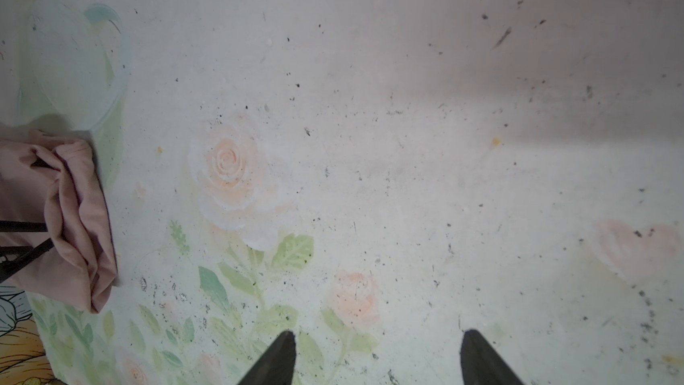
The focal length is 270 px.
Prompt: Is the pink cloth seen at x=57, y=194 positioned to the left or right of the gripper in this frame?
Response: left

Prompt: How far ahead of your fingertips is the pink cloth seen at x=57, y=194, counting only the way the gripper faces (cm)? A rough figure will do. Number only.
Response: 22

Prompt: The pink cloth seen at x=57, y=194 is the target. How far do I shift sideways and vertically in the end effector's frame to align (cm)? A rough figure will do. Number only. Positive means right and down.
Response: -37, 6

